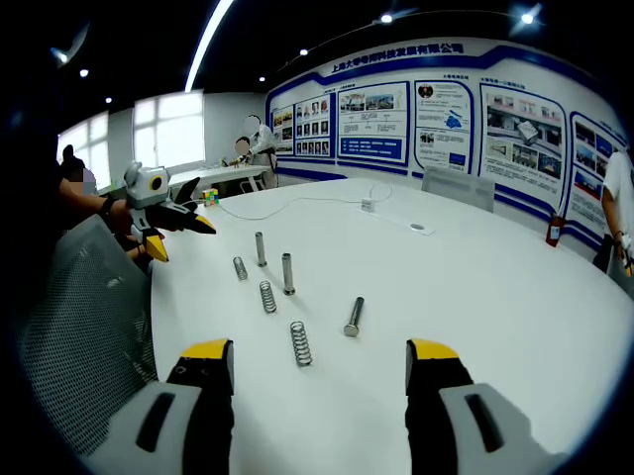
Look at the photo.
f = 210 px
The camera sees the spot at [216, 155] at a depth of 3835 mm.
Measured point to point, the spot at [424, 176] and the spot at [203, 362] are 1203 mm apart.
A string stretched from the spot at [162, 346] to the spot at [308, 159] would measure 3683 mm.
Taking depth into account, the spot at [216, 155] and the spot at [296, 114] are 1948 mm apart.
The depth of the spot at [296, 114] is 3323 mm.
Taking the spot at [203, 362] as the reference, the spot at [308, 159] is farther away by 3379 mm.
